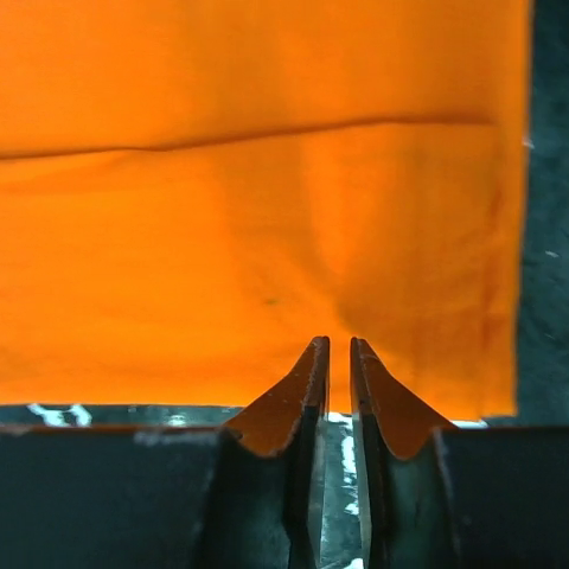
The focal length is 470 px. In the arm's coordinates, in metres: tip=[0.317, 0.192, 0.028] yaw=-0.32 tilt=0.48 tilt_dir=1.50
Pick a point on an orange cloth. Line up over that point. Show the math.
Orange cloth: pixel (205, 184)
Going straight down, the gripper lands at: (344, 326)
Gap right in the image ≈ -0.046 m
Gap up in the image ≈ 0.049 m
Image right, in the arm's axes = (cos(yaw), sin(yaw)) = (cos(-0.32), sin(-0.32)) = (0.949, -0.315)
Image up, in the arm's axes = (-sin(yaw), cos(yaw)) = (0.315, 0.949)
Move = gap right × image right + gap up × image up = -0.046 × (0.949, -0.315) + 0.049 × (0.315, 0.949) = (-0.028, 0.061) m
New position = tip + move = (0.317, 0.192) + (-0.028, 0.061) = (0.289, 0.253) m
Distance to move = √((-0.028)² + 0.061²) = 0.067 m
Lined up before moving (within 0.02 m)? 0.067 ≥ 0.02, so no
